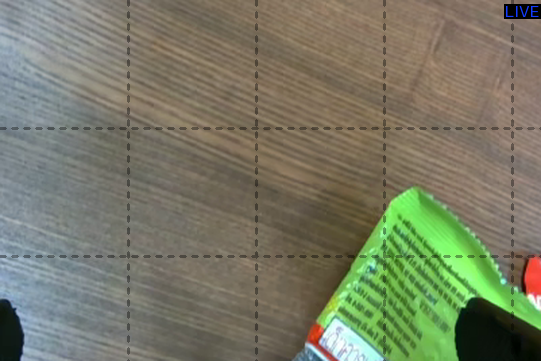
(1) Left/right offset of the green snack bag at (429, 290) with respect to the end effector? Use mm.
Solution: In the left-right direction, the green snack bag at (429, 290) is displaced from the claw by 76 mm to the right.
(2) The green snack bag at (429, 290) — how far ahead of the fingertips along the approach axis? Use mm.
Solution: Depth-wise, along the approach, the green snack bag at (429, 290) lies in front of the fingers by 66 mm.
